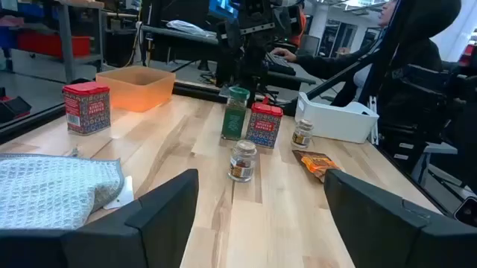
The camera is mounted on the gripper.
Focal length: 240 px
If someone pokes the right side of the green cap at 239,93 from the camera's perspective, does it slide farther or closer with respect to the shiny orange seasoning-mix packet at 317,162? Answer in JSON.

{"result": "farther"}

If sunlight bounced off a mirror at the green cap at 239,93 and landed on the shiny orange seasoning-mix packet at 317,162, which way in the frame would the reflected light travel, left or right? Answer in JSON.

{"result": "right"}

